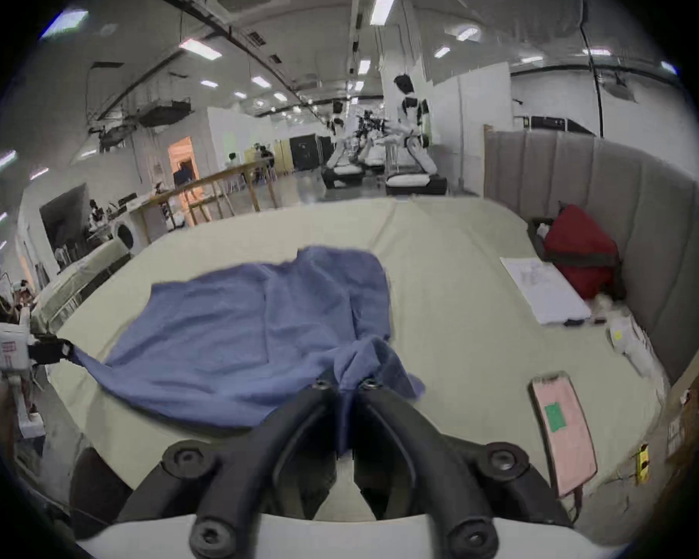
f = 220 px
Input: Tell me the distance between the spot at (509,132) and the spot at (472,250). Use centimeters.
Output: roughly 61.5 centimeters
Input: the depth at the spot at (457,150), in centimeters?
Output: roughly 262.4 centimeters
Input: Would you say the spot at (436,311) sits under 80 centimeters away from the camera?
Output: yes
